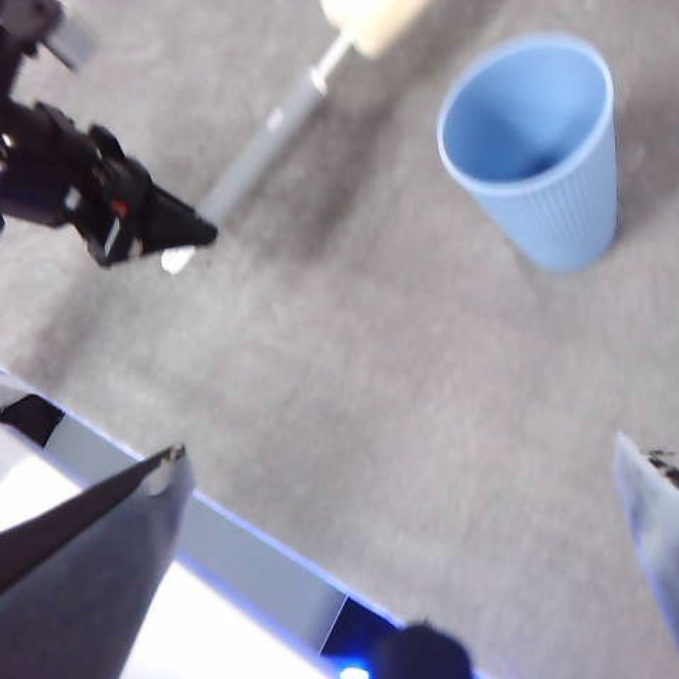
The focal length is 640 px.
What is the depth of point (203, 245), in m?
0.435
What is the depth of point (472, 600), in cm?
33.4
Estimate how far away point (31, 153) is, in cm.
35.0
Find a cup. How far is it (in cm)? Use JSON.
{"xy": [533, 148], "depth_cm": 36.6}
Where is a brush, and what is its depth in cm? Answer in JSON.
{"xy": [277, 128], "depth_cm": 52.6}
